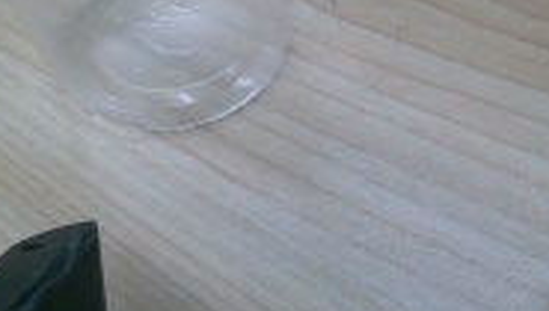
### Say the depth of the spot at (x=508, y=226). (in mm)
Estimated at 110 millimetres.

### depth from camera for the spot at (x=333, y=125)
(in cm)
About 12 centimetres from the camera.

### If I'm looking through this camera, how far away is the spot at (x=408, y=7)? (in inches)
The spot at (x=408, y=7) sits about 5 inches away.

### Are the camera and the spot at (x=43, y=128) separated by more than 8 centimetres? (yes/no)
Yes

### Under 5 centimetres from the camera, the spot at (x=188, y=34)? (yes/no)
No

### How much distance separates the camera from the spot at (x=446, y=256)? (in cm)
Depth: 11 centimetres.

